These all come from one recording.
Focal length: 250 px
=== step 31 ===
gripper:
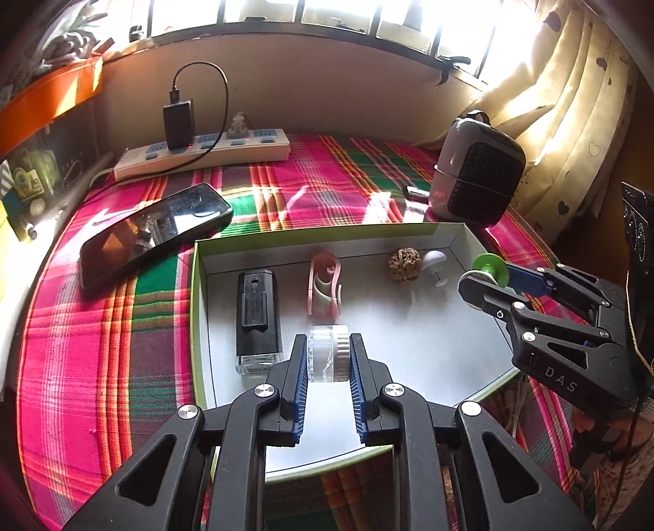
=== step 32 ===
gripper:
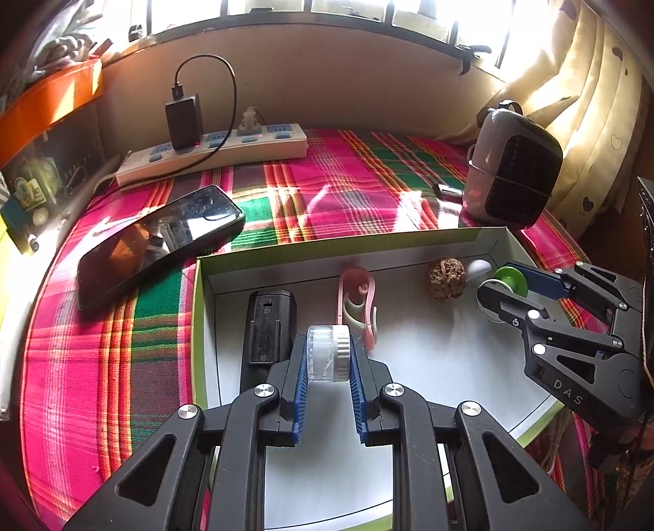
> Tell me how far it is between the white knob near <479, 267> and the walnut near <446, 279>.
approximately 37 millimeters
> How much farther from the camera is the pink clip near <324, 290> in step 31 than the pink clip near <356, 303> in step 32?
31 millimeters
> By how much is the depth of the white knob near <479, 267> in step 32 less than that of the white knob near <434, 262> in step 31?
39 millimeters
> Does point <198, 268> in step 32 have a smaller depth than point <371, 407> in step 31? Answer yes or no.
no
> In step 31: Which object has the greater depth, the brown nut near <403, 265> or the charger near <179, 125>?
the charger
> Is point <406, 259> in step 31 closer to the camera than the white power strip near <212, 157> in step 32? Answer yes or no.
yes
